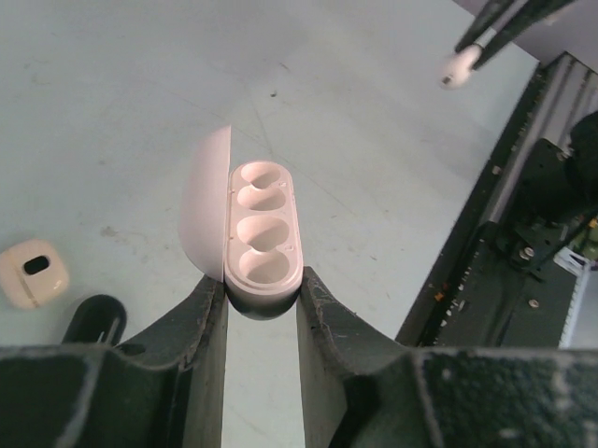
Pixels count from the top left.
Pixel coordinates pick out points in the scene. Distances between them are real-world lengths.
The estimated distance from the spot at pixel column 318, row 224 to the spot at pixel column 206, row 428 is 333 mm.
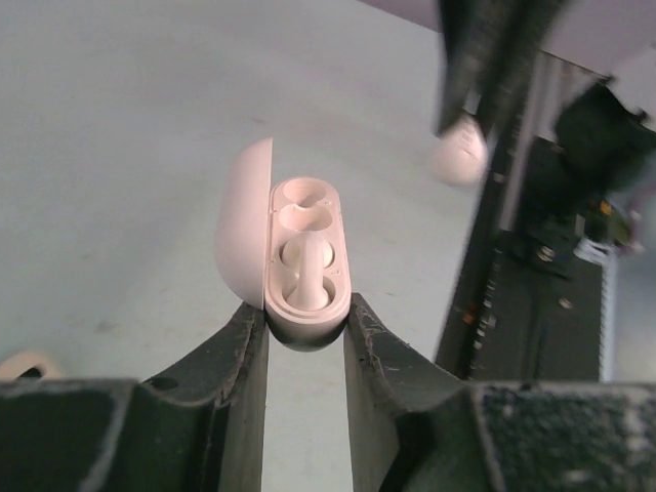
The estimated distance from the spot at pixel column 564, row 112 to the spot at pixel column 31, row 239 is 516 mm.
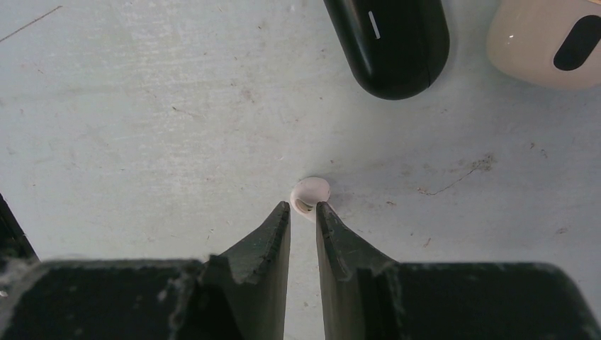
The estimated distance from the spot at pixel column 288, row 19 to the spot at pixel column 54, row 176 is 151 mm.
